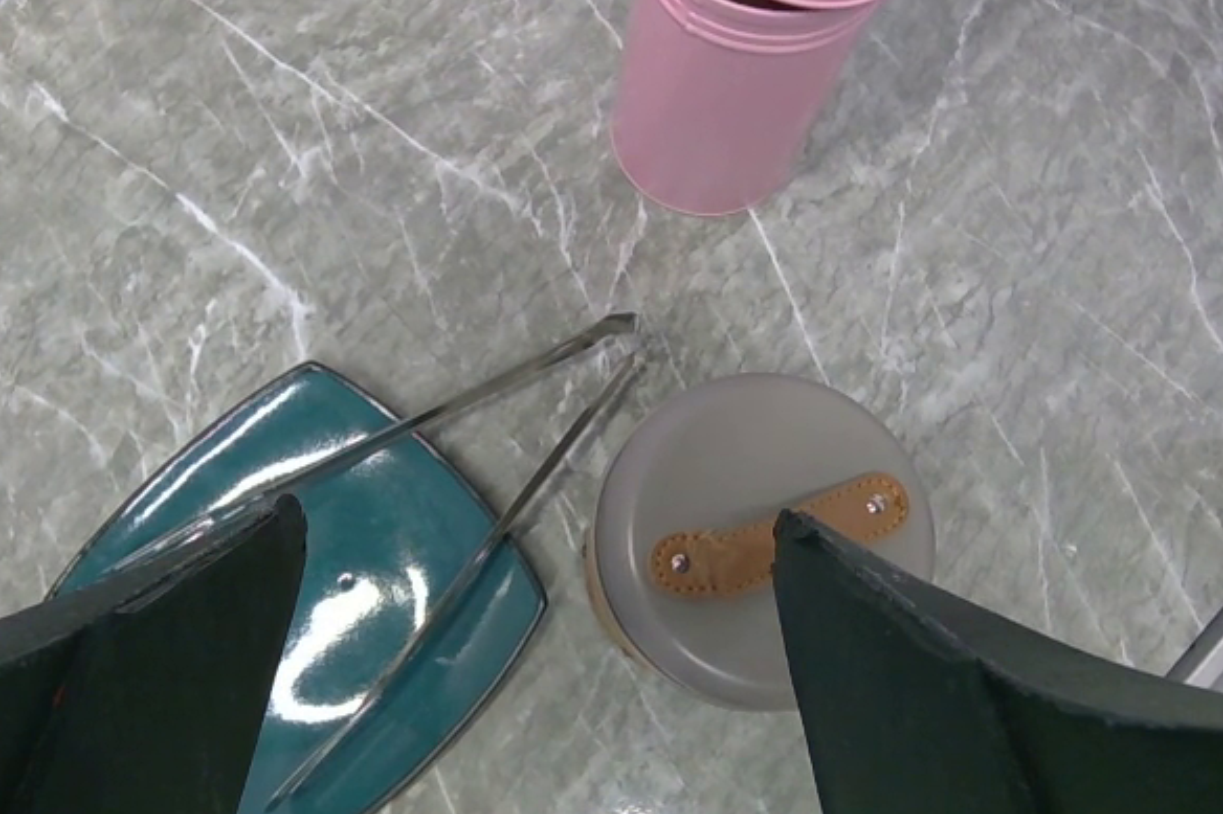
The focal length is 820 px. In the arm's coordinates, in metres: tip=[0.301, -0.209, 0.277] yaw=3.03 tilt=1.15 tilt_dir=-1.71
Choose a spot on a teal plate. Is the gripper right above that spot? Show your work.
Teal plate: at (396, 522)
Spot straight below the gripper: (535, 604)
Error right in the image ≈ -0.067 m
Error up in the image ≈ 0.038 m
Image right, in the arm's axes = (cos(yaw), sin(yaw)) = (cos(3.03), sin(3.03)) = (-0.994, 0.111)
Image up, in the arm's axes = (-sin(yaw), cos(yaw)) = (-0.111, -0.994)
Move = error right * image right + error up * image up = -0.067 * (-0.994, 0.111) + 0.038 * (-0.111, -0.994) = (0.062, -0.045) m
New position = tip + move = (0.301, -0.209) + (0.062, -0.045) = (0.363, -0.254) m
Length of the move = sqrt(0.062^2 + (-0.045)^2) = 0.077 m
Lined up (within 0.02 m)? 0.077 >= 0.02, so no
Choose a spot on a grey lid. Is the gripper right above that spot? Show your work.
Grey lid: at (731, 453)
Spot straight below the gripper: (535, 604)
Error right in the image ≈ 0.060 m
Error up in the image ≈ 0.039 m
Image right, in the arm's axes = (cos(yaw), sin(yaw)) = (cos(3.03), sin(3.03)) = (-0.994, 0.111)
Image up, in the arm's axes = (-sin(yaw), cos(yaw)) = (-0.111, -0.994)
Move = error right * image right + error up * image up = 0.060 * (-0.994, 0.111) + 0.039 * (-0.111, -0.994) = (-0.064, -0.032) m
New position = tip + move = (0.301, -0.209) + (-0.064, -0.032) = (0.237, -0.241) m
Length of the move = sqrt((-0.064)^2 + (-0.032)^2) = 0.072 m
Lined up (within 0.02 m)? 0.072 >= 0.02, so no
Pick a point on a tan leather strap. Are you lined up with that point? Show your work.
Tan leather strap: at (694, 563)
Spot straight below the gripper: (535, 604)
Error right in the image ≈ 0.046 m
Error up in the image ≈ 0.004 m
Image right, in the arm's axes = (cos(yaw), sin(yaw)) = (cos(3.03), sin(3.03)) = (-0.994, 0.111)
Image up, in the arm's axes = (-sin(yaw), cos(yaw)) = (-0.111, -0.994)
Move = error right * image right + error up * image up = 0.046 * (-0.994, 0.111) + 0.004 * (-0.111, -0.994) = (-0.046, 0.001) m
New position = tip + move = (0.301, -0.209) + (-0.046, 0.001) = (0.255, -0.208) m
Length of the move = sqrt((-0.046)^2 + 0.001^2) = 0.046 m
Lined up (within 0.02 m)? 0.046 >= 0.02, so no
